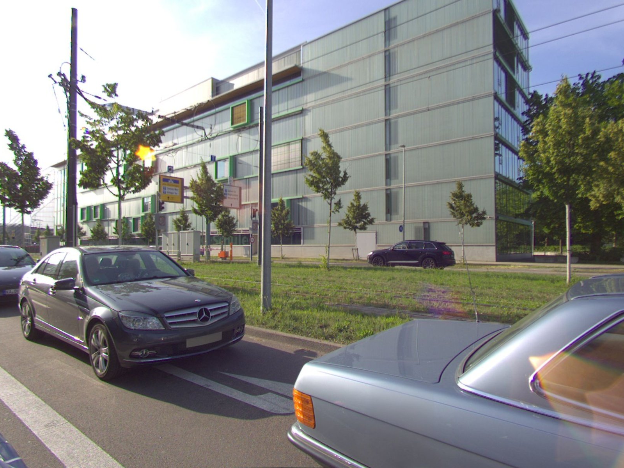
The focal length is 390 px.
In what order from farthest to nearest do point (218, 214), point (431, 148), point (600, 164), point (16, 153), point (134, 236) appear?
point (134, 236) → point (431, 148) → point (218, 214) → point (16, 153) → point (600, 164)

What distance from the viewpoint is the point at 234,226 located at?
5021cm

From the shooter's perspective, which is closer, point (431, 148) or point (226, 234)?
point (431, 148)

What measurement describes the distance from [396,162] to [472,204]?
11.8m

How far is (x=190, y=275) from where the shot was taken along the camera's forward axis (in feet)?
18.4

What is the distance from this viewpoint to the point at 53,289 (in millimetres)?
5046

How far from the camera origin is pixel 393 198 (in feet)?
134

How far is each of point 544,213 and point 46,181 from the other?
38.8 meters

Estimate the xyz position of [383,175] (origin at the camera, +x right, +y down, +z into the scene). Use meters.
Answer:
(7.59, -6.06, 41.74)

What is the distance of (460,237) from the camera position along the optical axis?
36.7 meters

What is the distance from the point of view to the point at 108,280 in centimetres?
576

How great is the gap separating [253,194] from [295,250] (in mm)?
10913

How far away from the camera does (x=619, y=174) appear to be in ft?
84.0

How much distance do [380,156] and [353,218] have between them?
31.2 feet

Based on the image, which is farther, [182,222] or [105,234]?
[105,234]

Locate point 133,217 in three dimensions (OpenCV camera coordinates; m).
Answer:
(-35.27, -3.10, 75.09)

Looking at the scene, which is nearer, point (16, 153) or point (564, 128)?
point (564, 128)

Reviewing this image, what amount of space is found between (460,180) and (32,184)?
108 feet

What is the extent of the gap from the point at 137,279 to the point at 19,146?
1713 cm

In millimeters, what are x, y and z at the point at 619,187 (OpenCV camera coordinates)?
(19663, -2905, 26061)

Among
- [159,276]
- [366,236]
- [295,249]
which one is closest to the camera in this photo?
[159,276]

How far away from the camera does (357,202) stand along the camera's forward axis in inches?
1450

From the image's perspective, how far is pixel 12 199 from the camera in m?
16.9
